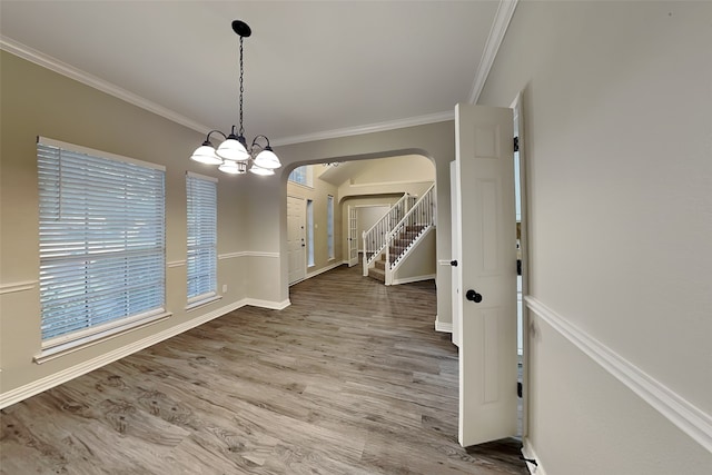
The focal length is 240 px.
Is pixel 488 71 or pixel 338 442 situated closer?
pixel 338 442

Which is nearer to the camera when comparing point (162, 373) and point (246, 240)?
point (162, 373)

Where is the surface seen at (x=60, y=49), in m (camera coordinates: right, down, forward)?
(-2.34, -1.49, 1.88)

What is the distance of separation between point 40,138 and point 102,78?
775 millimetres

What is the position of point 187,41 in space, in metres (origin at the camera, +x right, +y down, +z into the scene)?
(-1.28, -1.49, 1.81)

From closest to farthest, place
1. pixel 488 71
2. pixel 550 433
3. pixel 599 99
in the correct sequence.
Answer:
1. pixel 599 99
2. pixel 550 433
3. pixel 488 71

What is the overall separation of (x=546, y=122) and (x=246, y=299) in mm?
4359

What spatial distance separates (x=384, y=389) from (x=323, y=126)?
312 cm

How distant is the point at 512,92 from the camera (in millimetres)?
1518

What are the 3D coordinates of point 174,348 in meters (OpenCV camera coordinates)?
(-2.01, 1.23, 2.62)

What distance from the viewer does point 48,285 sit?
202cm

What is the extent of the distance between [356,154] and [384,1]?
75.0 inches

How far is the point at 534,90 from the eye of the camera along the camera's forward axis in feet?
4.06

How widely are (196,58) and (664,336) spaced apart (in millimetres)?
3075

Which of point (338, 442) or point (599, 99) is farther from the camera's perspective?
point (338, 442)

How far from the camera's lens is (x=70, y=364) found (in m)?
2.12

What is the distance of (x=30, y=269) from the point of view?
1.91 metres

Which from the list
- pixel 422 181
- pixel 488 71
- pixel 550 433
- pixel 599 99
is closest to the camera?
pixel 599 99

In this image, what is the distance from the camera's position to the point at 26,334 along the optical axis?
190 cm

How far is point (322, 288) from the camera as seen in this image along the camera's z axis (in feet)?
17.2

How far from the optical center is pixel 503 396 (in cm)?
147

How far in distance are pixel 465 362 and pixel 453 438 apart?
540 mm

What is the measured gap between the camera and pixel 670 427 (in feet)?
1.95
